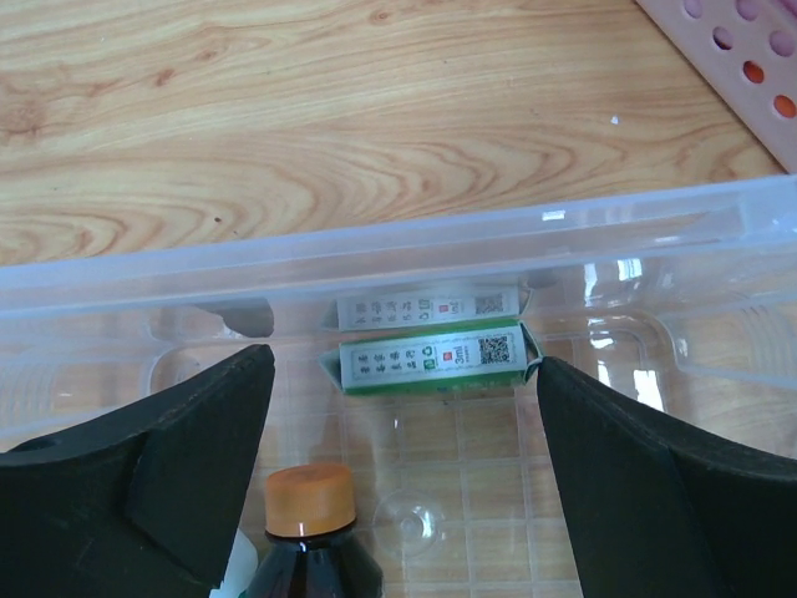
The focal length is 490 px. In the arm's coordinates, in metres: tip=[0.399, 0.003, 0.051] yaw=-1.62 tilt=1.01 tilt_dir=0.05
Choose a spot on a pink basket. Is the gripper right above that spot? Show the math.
Pink basket: at (740, 42)
Where the gripper would land: (404, 364)
Gap right in the picture: about 0.104 m
Gap up in the picture: about 0.101 m
Picture right, in the arm's axes = (cos(yaw), sin(yaw)) = (cos(-1.62), sin(-1.62)) = (-0.049, -0.999)
Picture up, in the arm's axes = (-sin(yaw), cos(yaw)) = (0.999, -0.049)
Move = gap right * picture right + gap up * picture up = 0.104 * (-0.049, -0.999) + 0.101 * (0.999, -0.049) = (0.096, -0.109) m
New position = tip + move = (0.399, 0.003) + (0.096, -0.109) = (0.495, -0.106) m
Length of the move = sqrt(0.096^2 + (-0.109)^2) = 0.145 m
Lined up (within 0.02 m)? 0.145 >= 0.02, so no
